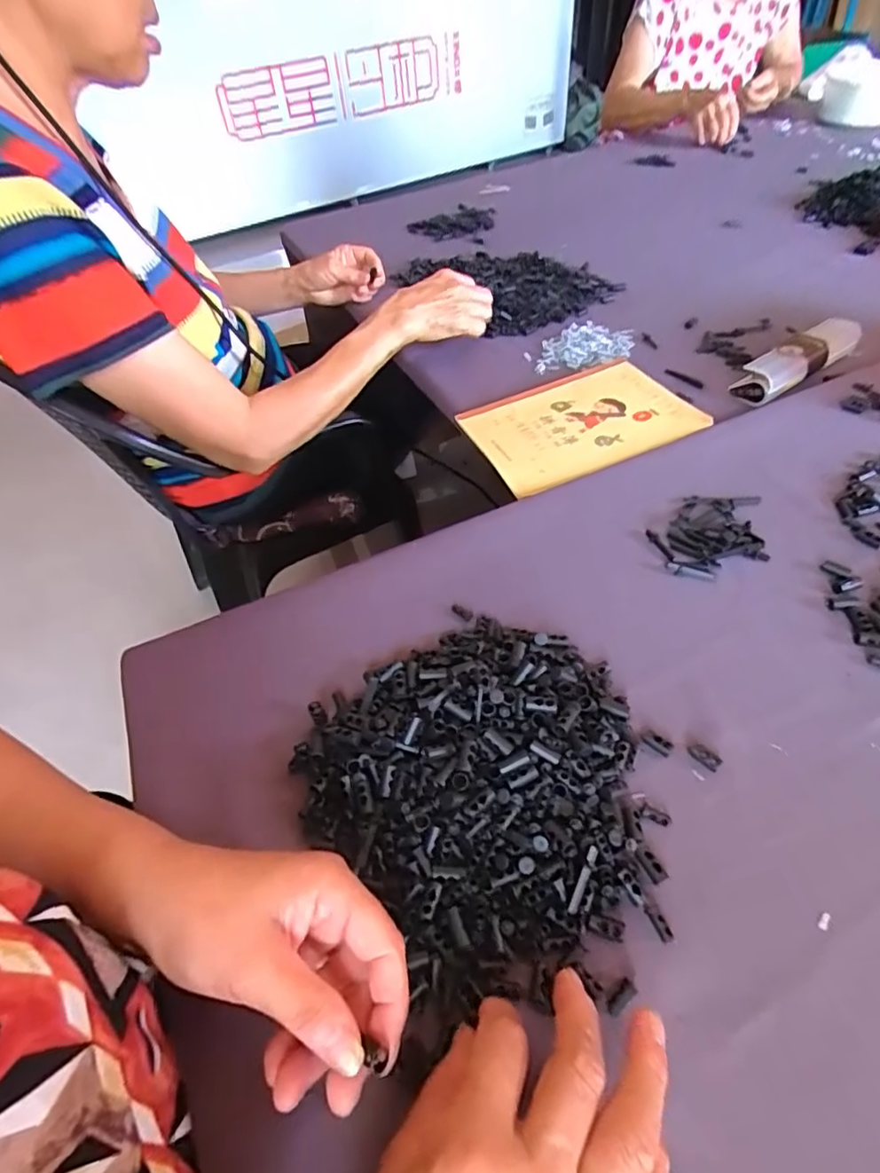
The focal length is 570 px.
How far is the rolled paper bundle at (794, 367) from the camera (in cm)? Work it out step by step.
Edge pixels: (734, 396), (857, 322)
True size ≈ 15.2 cm
Size in pixels = √((857 - 734)² + (396 - 322)²) = 144 px
Depth = focal length × true size / size in pixels = 570 × 15.2 / 144 = 60.2 cm
